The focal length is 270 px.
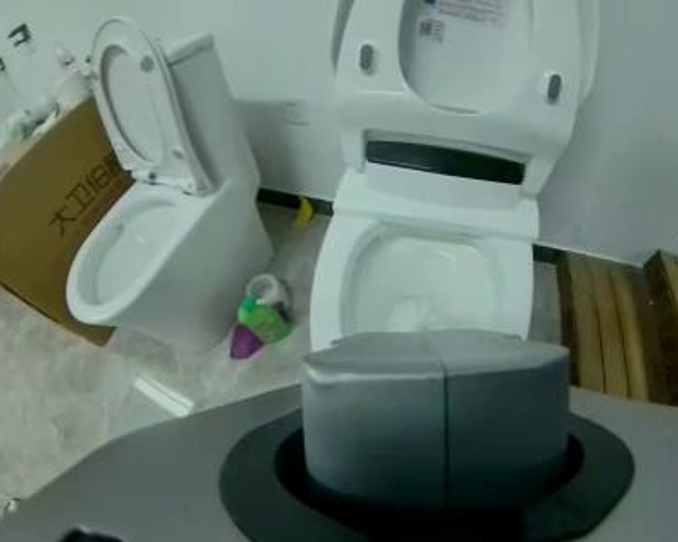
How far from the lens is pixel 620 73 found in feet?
0.898

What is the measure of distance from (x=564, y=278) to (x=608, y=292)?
0.519ft

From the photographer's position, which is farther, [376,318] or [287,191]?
[287,191]

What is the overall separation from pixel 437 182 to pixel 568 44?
320mm

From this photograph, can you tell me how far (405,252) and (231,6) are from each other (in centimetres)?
79.5

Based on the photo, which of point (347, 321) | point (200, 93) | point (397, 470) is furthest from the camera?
point (200, 93)

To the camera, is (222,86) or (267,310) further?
(267,310)

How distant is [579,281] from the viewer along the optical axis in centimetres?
66.2

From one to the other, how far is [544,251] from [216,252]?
104.0 cm

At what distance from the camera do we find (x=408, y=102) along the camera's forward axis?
1.216ft

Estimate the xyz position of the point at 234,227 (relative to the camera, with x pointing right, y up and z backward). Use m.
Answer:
(-0.295, 0.116, -0.785)

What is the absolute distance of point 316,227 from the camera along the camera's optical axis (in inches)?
42.64

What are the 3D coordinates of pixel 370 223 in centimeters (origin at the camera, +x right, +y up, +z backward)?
(6.0, 9.2, -53.6)

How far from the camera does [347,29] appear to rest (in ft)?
1.112

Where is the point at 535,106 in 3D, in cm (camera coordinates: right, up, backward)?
(28.6, 25.2, -29.5)

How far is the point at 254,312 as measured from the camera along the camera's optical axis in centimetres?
71.6

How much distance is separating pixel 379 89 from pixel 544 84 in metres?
0.260

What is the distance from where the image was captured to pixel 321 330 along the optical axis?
1.435 feet

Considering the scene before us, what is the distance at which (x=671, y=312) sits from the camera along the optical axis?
0.452 m

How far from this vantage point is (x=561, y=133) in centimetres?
30.0

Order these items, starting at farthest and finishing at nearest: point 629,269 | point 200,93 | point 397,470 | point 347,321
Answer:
point 629,269, point 200,93, point 347,321, point 397,470

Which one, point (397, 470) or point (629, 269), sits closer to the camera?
point (397, 470)

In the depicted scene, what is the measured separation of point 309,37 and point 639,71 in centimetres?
76.7
